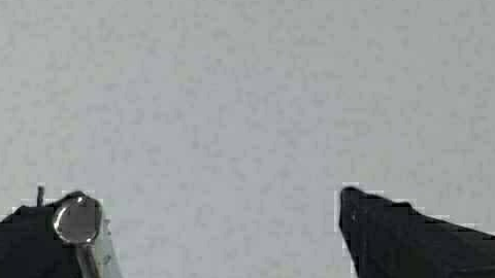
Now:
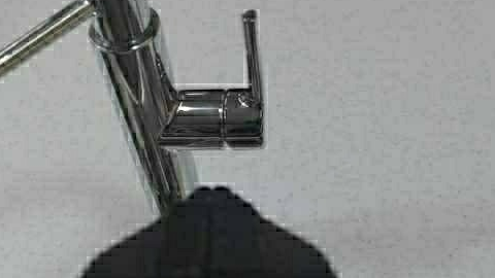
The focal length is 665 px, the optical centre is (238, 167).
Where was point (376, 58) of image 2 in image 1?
[338, 74]
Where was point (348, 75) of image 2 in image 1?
[295, 101]
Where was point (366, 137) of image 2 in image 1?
[319, 211]
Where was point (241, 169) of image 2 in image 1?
[124, 259]
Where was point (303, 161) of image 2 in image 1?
[221, 249]
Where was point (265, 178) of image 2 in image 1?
out of view
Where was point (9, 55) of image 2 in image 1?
out of view
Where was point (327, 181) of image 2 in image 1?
out of view
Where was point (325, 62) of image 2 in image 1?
[262, 76]
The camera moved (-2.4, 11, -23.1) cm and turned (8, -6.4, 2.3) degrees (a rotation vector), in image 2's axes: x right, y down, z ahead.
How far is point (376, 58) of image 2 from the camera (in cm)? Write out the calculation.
Same point in image 1: (338, 74)
Lens distortion: small
With the camera's turn undone = (338, 74) rotated by (-8, 6.4, -2.3) degrees = (412, 161)
Parallax in y = 161 - 58 = 103 px
Pixels from centre = 161 - 167 = -6 px
Depth = (focal length * move down - pixels from centre * move ahead) / parallax = (665 * 11 - (-6) * (-23.1)) / 103 = (7315 - 138.6) / 103 = 7176.4 / 103 = 69.7 cm
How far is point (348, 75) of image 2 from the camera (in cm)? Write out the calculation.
Same point in image 1: (295, 101)
Lens distortion: small
With the camera's turn undone = (295, 101) rotated by (-8, 6.4, -2.3) degrees = (370, 190)
Parallax in y = 190 - 75 = 115 px
Pixels from centre = 190 - 167 = 23 px
Depth = (focal length * move down - pixels from centre * move ahead) / parallax = (665 * 11 - 23 * (-23.1)) / 115 = (7315 - (-531.3)) / 115 = 7846.3 / 115 = 68.2 cm
